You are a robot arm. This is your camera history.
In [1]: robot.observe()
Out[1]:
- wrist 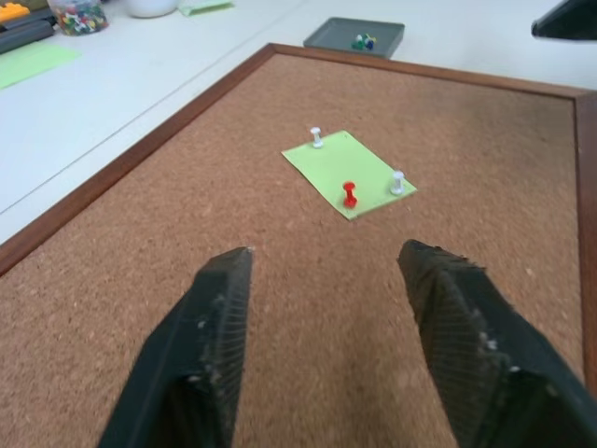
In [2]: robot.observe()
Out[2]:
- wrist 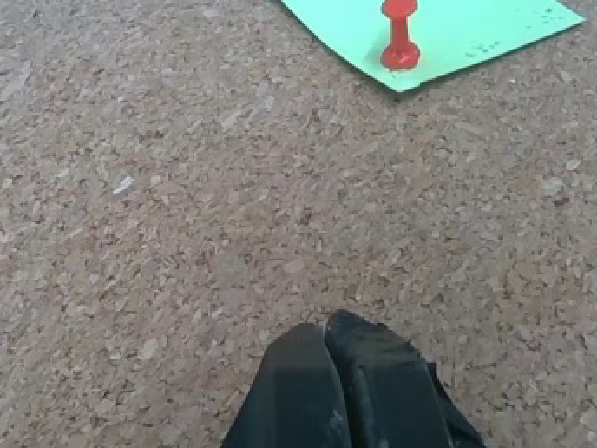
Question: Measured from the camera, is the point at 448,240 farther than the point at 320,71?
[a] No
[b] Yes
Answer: a

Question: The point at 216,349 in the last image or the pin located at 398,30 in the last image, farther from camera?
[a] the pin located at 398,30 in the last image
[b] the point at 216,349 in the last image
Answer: a

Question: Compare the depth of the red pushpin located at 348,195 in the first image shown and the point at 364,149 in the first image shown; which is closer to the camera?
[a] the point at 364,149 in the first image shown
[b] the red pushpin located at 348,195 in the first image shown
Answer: b

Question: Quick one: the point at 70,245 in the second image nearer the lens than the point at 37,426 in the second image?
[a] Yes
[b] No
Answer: b

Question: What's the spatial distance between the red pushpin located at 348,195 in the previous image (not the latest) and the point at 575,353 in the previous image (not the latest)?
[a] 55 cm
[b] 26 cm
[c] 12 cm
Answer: c

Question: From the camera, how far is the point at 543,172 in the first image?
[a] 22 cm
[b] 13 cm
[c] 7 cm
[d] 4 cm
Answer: a

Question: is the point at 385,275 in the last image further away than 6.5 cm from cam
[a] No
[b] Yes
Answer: b

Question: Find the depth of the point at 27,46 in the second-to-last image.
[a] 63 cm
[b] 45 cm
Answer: b

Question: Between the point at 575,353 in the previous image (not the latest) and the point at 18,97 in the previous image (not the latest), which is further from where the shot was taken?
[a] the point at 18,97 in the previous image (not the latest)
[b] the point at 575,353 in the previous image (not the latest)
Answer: a

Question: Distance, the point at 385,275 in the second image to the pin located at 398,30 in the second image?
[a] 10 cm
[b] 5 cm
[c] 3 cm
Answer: b

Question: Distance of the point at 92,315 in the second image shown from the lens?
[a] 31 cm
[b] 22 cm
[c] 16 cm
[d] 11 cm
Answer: d

